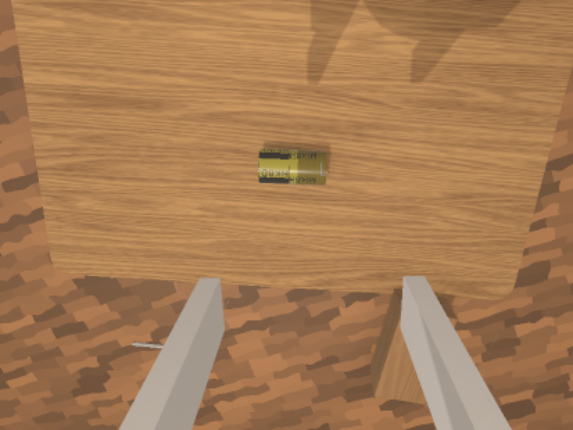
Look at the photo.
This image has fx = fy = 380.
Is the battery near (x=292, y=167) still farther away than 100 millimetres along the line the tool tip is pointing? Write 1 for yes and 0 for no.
1

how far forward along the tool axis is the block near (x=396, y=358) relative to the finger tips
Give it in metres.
Approx. 0.171 metres.

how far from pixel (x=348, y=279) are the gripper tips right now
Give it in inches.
Roughly 9.1 inches.

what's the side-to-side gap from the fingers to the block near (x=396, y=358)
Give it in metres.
About 0.073 metres right, I think.

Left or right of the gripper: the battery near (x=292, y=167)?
I'm going with left.

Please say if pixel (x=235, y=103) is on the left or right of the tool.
That's left.

